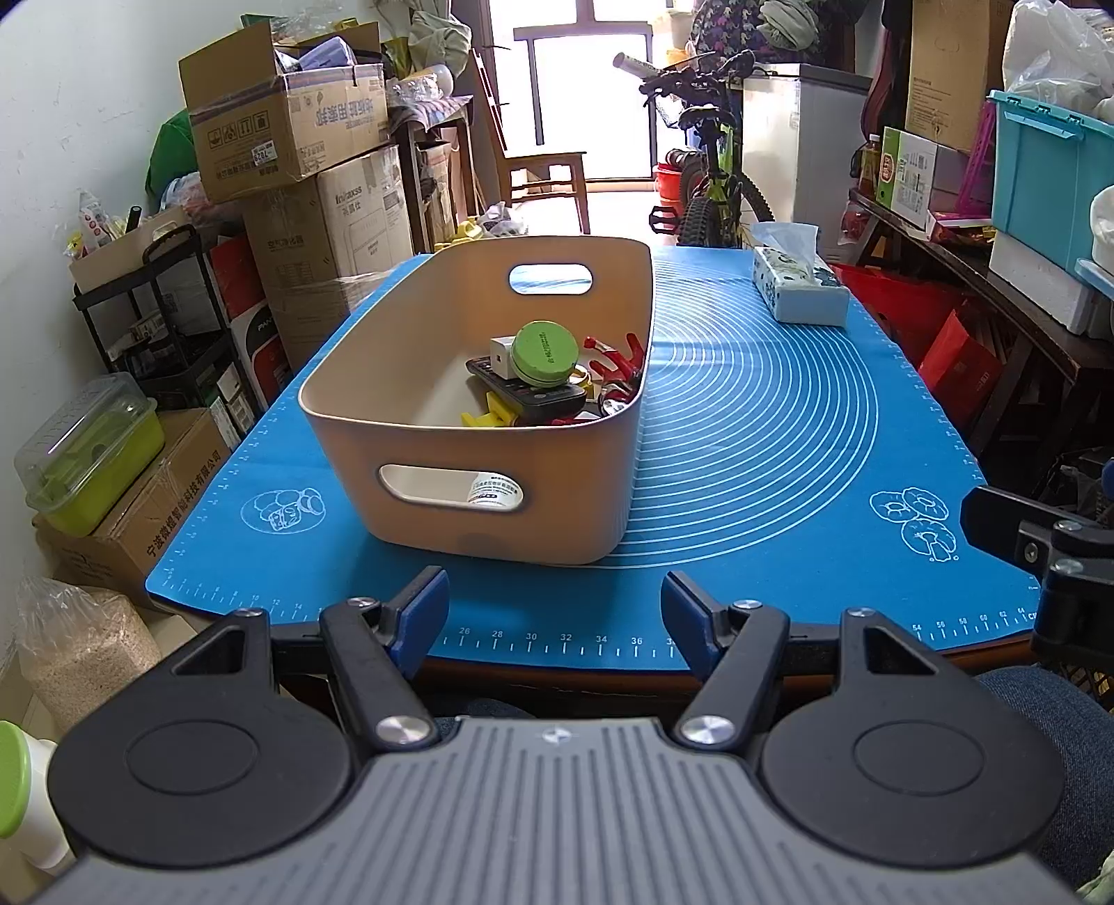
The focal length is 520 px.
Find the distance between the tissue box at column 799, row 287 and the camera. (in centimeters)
52.5 cm
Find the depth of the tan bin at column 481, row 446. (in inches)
9.8 in
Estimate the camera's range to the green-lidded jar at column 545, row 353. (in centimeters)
37.1 cm
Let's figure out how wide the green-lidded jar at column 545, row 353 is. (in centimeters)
4.8 cm
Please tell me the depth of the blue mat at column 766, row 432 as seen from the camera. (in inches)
16.1 in
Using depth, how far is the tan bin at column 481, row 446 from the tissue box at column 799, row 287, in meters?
0.457 m
